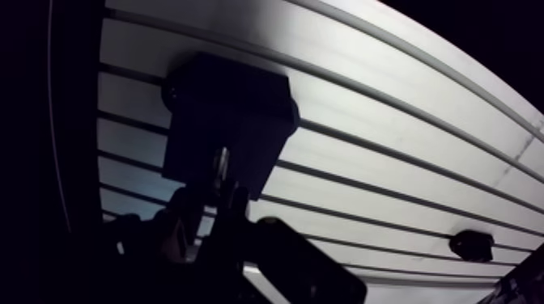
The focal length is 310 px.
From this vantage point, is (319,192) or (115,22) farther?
(319,192)

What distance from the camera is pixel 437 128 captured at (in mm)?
274

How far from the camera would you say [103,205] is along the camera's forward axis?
344mm

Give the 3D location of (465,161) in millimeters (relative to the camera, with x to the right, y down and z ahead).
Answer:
(223, 1, 301)

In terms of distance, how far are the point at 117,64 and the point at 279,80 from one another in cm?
13.7

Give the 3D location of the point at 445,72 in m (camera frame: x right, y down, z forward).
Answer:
(0.161, -0.081, 0.242)

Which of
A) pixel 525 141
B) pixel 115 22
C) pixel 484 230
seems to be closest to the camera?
pixel 115 22

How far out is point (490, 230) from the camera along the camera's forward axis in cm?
39.4

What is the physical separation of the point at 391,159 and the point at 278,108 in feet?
0.525

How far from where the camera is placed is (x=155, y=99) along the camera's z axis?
10.09 inches

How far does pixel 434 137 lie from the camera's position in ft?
0.921

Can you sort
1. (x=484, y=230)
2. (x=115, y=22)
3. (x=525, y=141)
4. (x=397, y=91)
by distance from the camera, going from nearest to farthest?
(x=115, y=22), (x=397, y=91), (x=525, y=141), (x=484, y=230)

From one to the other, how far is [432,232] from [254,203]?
0.264 metres

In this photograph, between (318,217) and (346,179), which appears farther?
(318,217)

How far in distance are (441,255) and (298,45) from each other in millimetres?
407

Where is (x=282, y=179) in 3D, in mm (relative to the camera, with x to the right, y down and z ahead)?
(14, 19, 316)

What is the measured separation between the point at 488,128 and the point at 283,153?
225mm

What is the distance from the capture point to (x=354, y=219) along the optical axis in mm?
362

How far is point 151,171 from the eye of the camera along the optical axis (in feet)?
1.015

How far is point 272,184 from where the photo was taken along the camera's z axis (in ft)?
1.052

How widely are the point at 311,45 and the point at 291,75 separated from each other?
0.030 meters

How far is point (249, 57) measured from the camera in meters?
0.233

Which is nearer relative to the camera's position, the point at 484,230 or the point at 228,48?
the point at 228,48
